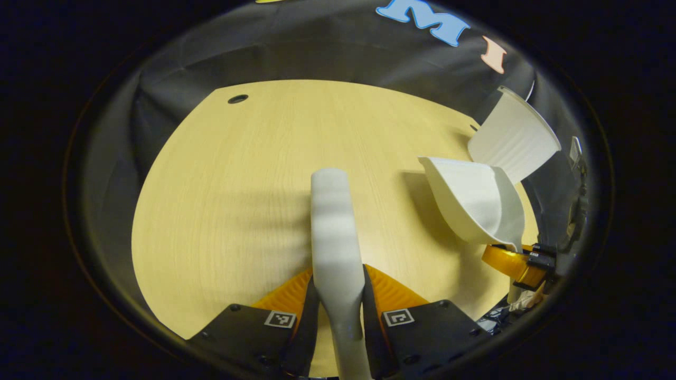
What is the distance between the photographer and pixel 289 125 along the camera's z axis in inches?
10.30

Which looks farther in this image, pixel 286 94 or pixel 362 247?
pixel 286 94

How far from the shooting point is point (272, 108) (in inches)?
11.17

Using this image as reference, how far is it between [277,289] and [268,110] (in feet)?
1.10

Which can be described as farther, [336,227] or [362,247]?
[362,247]

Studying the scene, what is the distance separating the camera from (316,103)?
12.27 inches

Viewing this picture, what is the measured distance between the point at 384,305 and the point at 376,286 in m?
0.03

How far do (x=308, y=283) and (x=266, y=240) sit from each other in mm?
80

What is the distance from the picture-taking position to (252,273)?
142mm

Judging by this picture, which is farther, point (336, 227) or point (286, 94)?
point (286, 94)

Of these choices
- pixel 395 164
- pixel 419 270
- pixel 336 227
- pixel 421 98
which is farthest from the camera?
pixel 421 98

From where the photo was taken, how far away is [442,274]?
6.67 inches

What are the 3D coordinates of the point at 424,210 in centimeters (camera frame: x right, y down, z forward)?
(12.3, 3.1, 21.7)

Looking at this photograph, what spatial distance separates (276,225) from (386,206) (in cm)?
13.7

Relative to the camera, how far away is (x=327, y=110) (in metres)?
0.30

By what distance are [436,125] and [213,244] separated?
0.54m

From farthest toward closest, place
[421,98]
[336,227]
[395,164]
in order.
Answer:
[421,98] > [395,164] > [336,227]

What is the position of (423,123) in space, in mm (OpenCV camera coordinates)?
(211, -192, 350)

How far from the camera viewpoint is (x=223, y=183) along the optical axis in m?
0.19

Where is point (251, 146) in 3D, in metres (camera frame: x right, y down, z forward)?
(-0.132, -0.078, 0.225)

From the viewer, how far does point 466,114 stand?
0.51 meters

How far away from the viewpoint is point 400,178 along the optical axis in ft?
0.79

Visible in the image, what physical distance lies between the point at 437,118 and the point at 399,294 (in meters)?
0.52
